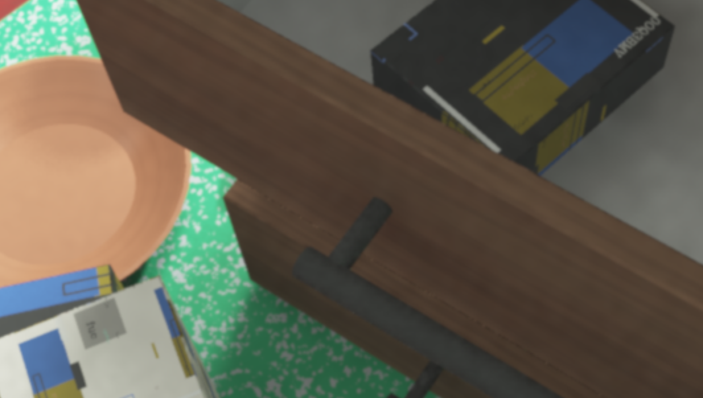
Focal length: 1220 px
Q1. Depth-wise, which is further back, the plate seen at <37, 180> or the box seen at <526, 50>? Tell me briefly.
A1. The plate is the farther one.

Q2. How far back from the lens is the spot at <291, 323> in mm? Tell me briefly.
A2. 665 mm or so.

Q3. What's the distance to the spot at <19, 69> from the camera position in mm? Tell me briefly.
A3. The depth is 729 mm.

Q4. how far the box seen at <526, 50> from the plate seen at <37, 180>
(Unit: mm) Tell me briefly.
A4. roughly 370 mm

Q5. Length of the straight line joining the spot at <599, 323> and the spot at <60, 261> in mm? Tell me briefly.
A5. 402 mm or so.

